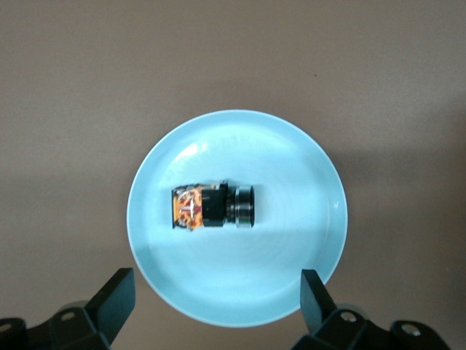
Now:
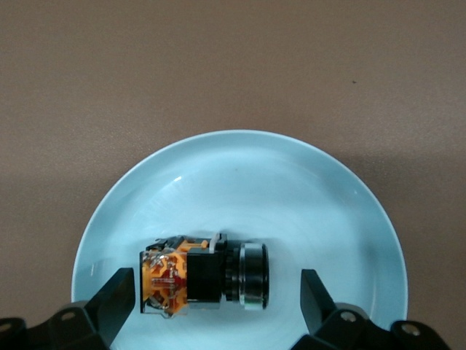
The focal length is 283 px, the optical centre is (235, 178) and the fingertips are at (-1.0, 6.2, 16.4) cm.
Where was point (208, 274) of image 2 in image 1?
[215, 204]
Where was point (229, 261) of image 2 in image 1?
[229, 196]
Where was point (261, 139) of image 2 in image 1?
[251, 117]
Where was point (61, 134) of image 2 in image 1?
[114, 115]
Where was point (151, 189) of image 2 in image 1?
[176, 152]
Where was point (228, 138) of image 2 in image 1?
[228, 115]
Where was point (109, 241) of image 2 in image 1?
[149, 188]
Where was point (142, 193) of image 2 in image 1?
[170, 154]
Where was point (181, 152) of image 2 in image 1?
[196, 126]
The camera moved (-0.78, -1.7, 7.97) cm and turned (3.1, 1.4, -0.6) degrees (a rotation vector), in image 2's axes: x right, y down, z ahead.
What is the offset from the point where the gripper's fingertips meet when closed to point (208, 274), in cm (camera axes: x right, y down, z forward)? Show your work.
In image 1: (215, 204)
Lens distortion: small
With the camera's turn undone = (215, 204) rotated by (-3.1, -1.4, 0.6) degrees = (208, 219)
Shift in y = 219 - 274 = -55 px
Pixels from centre = 219 - 178 = 41 px
Depth = (focal length × move down - pixels from centre × move ahead) / shift = (283 × (-1.7) - 41 × 7.97) / (-55) = (-481.1 - 326.77) / (-55) = -807.87 / (-55) = 14.7 cm
Right of the camera = (x - centre x) × depth / focal length = (208 - 235) × 14.7 / 283 = -1.4 cm
Down from the camera = (y - centre y) × depth / focal length = (274 - 178) × 14.7 / 283 = 5.0 cm
From the fingertips = (right, down, depth) - fingertips = (-1.4, 5.0, 14.7) - (-1.0, 6.2, 16.4) = (-0.4, -1.2, -1.7) cm
Is that point where the fingertips would close? maybe
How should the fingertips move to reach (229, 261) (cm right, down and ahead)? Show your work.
In image 1: (229, 196)
Lens distortion: small
With the camera's turn undone = (229, 196) rotated by (-3.1, -1.4, 0.6) degrees = (222, 211)
Shift in y = 211 - 261 = -50 px
Pixels from centre = 211 - 178 = 33 px
Depth = (focal length × move down - pixels from centre × move ahead) / shift = (283 × (-1.7) - 33 × 7.97) / (-50) = (-481.1 - 263.01) / (-50) = -744.11 / (-50) = 14.9 cm
Right of the camera = (x - centre x) × depth / focal length = (229 - 235) × 14.9 / 283 = -0.3 cm
Down from the camera = (y - centre y) × depth / focal length = (261 - 178) × 14.9 / 283 = 4.4 cm
From the fingertips = (right, down, depth) - fingertips = (-0.3, 4.4, 14.9) - (-1.0, 6.2, 16.4) = (0.7, -1.8, -1.5) cm
Is that point where the fingertips would close? no
